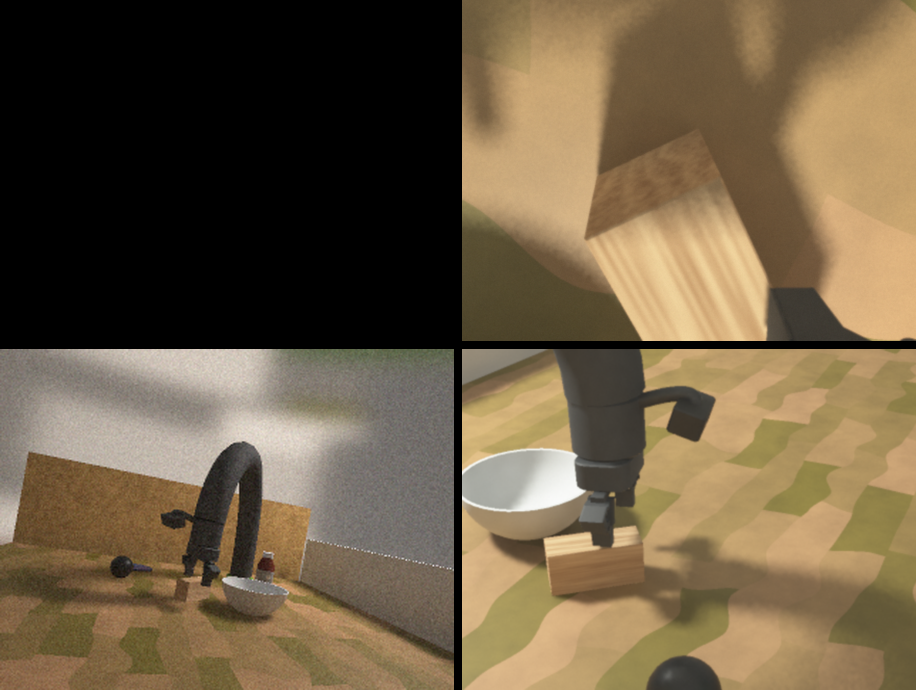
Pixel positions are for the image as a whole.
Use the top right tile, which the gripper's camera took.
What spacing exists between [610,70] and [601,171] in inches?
1.20

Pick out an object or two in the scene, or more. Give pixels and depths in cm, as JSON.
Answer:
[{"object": "block", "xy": [684, 270], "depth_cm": 12.7}]

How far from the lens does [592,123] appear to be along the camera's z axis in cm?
15.9

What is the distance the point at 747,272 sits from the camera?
5.05 inches

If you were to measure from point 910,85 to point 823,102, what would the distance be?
0.027 meters

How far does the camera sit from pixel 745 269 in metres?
0.128

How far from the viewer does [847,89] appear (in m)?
0.164

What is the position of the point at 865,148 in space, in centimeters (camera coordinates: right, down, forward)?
(5.5, -0.7, 17.0)

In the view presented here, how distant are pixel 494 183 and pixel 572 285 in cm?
4.2

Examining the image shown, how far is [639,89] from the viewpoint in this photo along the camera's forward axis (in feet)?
0.516

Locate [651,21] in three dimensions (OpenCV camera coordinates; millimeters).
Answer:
(-11, -42, 152)

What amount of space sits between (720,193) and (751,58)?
53 mm

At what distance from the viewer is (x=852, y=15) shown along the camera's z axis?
0.157 meters

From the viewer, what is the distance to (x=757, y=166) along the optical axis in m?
0.169

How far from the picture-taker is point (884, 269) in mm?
184
